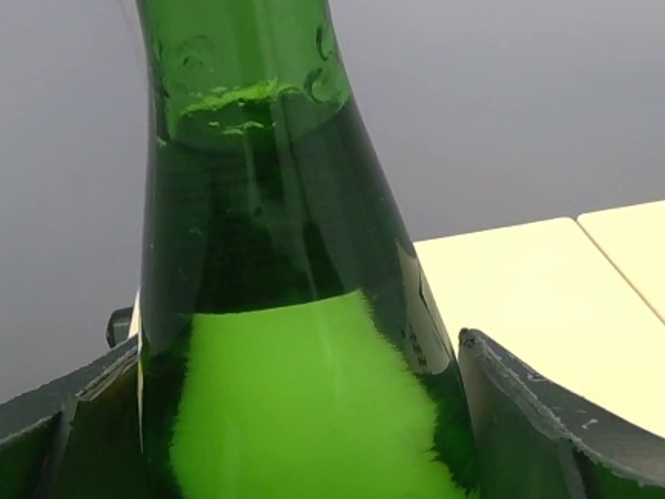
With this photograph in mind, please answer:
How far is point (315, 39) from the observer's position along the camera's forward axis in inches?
3.16

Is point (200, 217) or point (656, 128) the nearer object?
point (200, 217)

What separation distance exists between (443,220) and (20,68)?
0.33 m

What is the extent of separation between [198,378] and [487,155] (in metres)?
0.42

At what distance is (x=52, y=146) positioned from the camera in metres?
0.44

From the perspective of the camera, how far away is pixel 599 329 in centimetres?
25.0

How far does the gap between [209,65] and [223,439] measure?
0.05m

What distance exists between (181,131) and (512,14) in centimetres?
39.9

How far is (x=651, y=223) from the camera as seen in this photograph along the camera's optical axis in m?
0.31

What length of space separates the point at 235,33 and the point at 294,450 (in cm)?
5.6

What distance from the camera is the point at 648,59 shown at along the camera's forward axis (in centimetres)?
42.4

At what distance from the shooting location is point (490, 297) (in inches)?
10.86

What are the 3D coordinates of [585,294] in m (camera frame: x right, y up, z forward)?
(0.116, -0.020, 0.270)

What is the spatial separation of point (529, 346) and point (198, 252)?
0.643ft

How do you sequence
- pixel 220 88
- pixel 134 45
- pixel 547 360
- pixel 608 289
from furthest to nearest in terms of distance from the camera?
pixel 134 45
pixel 608 289
pixel 547 360
pixel 220 88

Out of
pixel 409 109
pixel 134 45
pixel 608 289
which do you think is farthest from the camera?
pixel 409 109

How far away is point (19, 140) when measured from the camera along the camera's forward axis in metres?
0.43

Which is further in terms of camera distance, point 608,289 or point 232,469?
point 608,289

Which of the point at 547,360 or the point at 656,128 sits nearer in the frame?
the point at 547,360

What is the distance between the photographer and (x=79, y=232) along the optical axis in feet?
1.54

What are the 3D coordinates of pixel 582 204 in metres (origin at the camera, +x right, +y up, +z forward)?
(0.202, 0.036, 0.480)

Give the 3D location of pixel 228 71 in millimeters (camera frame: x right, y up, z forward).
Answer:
(-13, 23, 77)

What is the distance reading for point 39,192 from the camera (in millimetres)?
452
